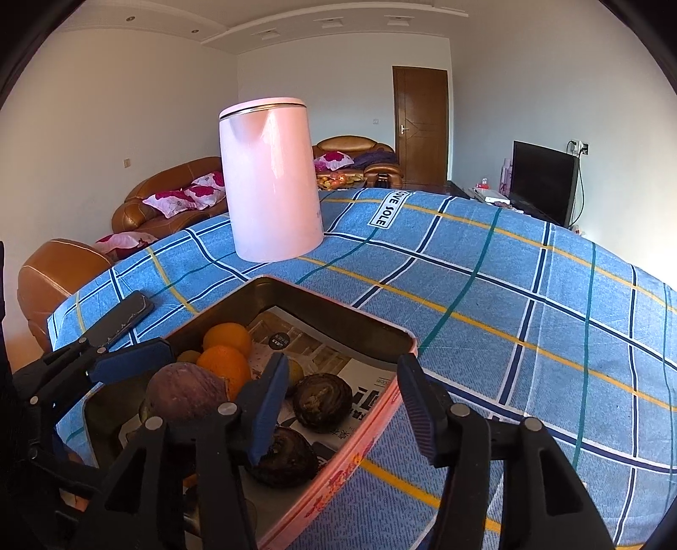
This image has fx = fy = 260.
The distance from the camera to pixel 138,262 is 12 inches.
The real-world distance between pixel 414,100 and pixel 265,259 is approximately 168 inches.
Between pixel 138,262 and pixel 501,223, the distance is 21 inches.
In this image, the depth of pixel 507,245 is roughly 11 inches.
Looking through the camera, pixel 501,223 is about 11 inches away.
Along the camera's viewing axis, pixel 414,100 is 124 inches out.
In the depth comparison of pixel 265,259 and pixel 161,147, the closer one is pixel 265,259.
